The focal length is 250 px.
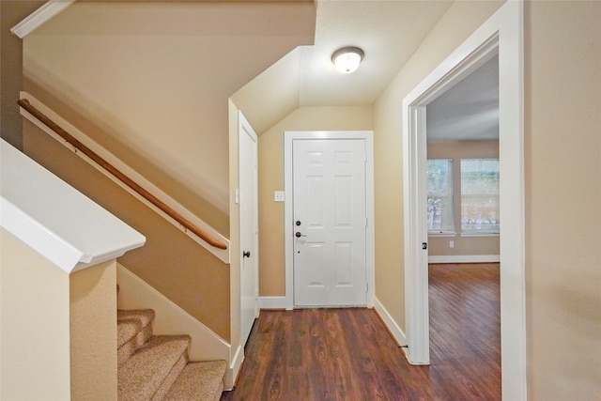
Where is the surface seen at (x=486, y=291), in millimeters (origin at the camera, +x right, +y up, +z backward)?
(2498, -1221, -3375)

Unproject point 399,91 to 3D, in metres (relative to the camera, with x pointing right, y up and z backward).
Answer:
(0.83, 0.91, -2.10)

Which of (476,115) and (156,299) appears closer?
(156,299)

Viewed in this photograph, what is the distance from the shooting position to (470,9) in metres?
1.24

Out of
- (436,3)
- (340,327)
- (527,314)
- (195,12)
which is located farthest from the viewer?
(340,327)

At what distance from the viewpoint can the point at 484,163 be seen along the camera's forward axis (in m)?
4.79

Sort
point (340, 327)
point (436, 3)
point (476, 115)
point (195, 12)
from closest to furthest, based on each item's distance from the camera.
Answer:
1. point (436, 3)
2. point (195, 12)
3. point (340, 327)
4. point (476, 115)

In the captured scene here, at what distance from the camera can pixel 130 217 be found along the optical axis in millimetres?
1688

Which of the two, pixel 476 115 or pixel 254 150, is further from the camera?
pixel 476 115

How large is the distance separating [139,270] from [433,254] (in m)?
4.78

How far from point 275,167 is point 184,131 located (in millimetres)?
1256

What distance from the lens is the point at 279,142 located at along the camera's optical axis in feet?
9.30

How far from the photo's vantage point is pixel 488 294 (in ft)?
10.7

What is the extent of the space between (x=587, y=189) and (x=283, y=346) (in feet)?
7.03

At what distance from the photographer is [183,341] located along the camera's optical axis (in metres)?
1.63

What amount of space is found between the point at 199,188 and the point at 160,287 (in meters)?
0.72

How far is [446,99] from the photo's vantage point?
2.82m

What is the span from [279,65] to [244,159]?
0.78 meters

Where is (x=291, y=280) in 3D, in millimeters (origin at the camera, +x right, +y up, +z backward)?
(-100, -899, -2836)

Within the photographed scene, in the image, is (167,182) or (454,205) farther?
(454,205)

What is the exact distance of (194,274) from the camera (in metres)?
1.69

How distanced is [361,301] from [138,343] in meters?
2.14

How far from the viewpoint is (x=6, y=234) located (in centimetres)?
50
